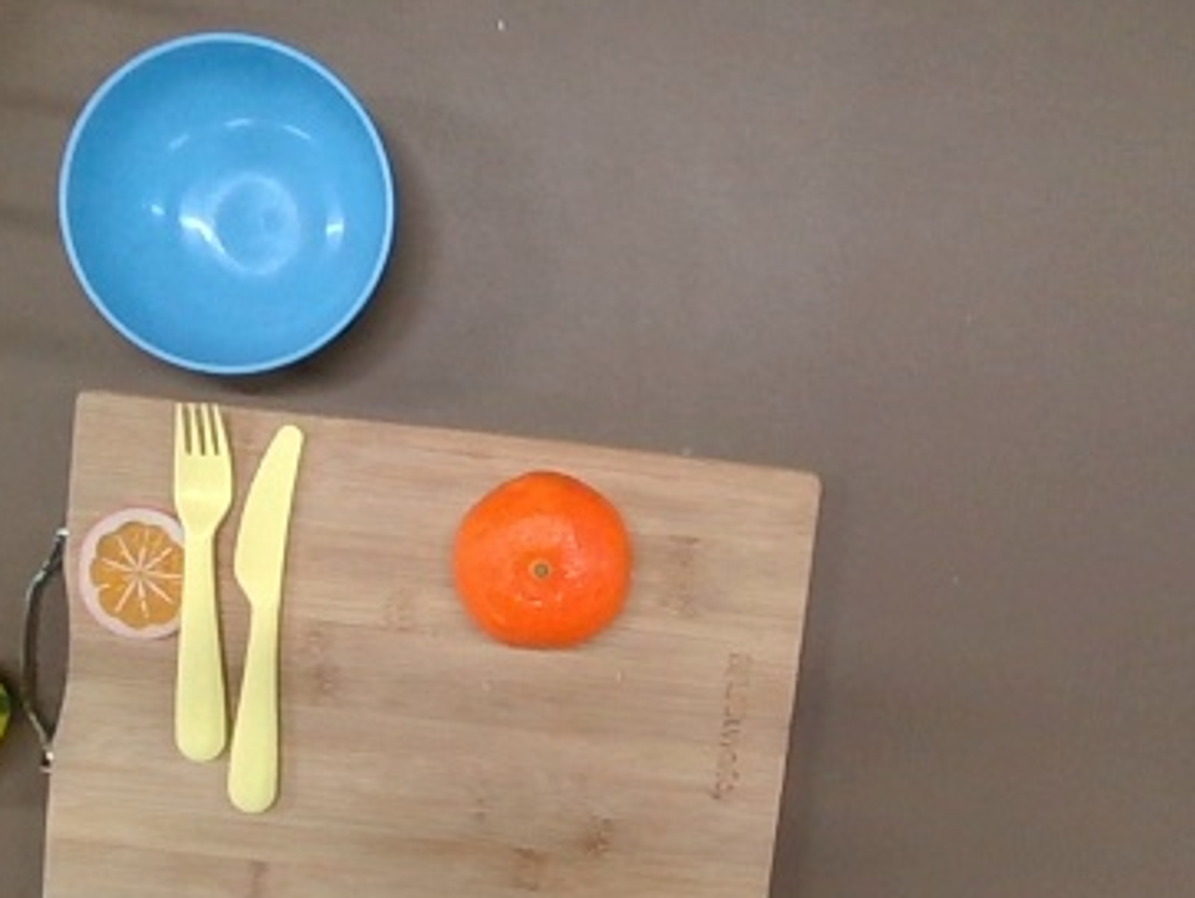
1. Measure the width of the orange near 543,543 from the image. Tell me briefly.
Probably around 7.2 centimetres.
